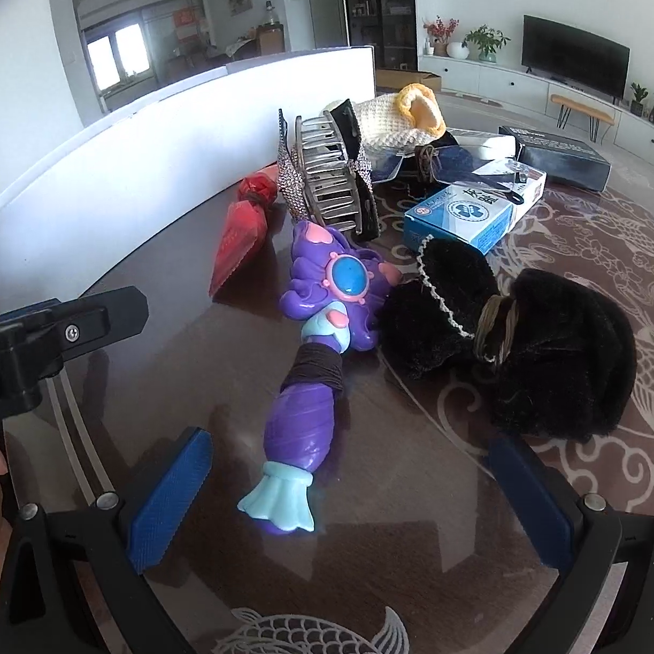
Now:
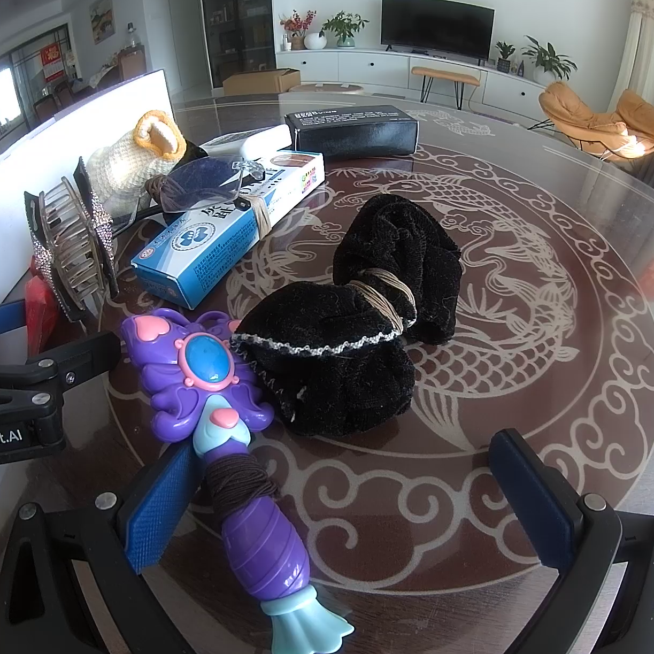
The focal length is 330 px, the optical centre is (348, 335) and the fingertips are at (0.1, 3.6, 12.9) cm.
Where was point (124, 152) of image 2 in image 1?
[379, 111]
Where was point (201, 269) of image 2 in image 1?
[480, 240]
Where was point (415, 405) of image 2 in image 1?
[632, 394]
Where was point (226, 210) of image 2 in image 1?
[489, 197]
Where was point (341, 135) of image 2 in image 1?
[554, 160]
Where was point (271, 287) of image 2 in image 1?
[527, 275]
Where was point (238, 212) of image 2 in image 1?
[506, 203]
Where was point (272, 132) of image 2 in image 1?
[503, 140]
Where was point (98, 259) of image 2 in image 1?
[359, 200]
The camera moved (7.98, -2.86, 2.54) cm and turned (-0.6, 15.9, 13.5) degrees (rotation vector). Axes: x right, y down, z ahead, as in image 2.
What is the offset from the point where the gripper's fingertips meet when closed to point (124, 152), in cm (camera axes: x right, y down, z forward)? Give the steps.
In image 1: (379, 111)
Lens distortion: too large to triangulate
Estimated depth ≈ 14.9 cm
Right of the camera ≈ -14.3 cm
Down from the camera ≈ -11.7 cm
Offset = (right, down, depth) - fingertips = (-14.3, -11.7, 14.9) - (0.1, 3.6, 12.9) = (-14.4, -15.3, 2.0) cm
Between the fingers? no
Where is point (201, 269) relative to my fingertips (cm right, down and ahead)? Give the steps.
In image 1: (480, 240)
Lens distortion: too large to triangulate
Estimated depth ≈ 14.3 cm
Right of the camera ≈ -7.0 cm
Down from the camera ≈ -3.1 cm
Offset = (right, down, depth) - fingertips = (-7.0, -3.1, 14.3) - (0.1, 3.6, 12.9) = (-7.1, -6.7, 1.4) cm
Between the fingers? no
